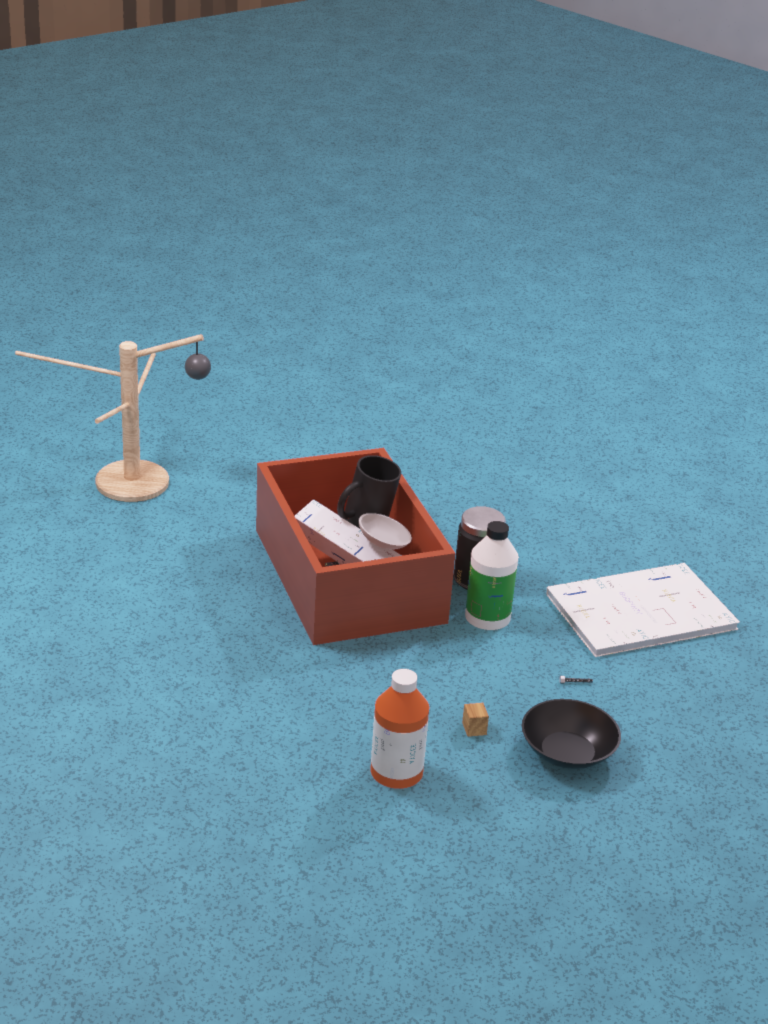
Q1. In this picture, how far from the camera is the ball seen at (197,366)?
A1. Roughly 2.32 metres from the viewpoint.

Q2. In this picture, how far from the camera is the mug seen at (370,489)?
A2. Roughly 2.21 metres from the viewpoint.

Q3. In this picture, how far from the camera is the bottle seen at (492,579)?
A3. Roughly 2.14 metres from the viewpoint.

